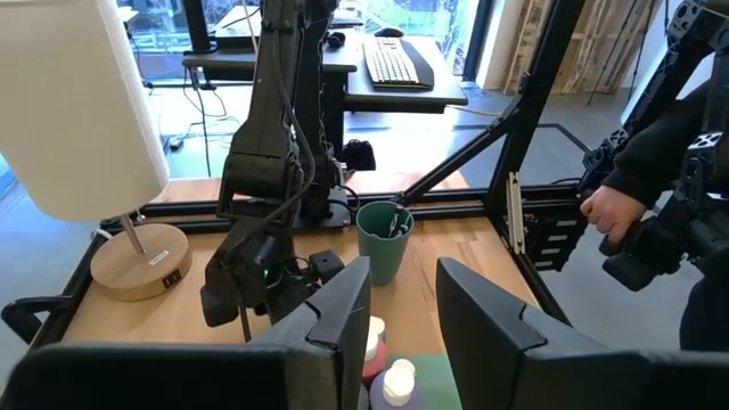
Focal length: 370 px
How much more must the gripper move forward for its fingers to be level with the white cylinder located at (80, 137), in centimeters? Roughly 29.2 cm
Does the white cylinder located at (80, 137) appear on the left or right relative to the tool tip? Left
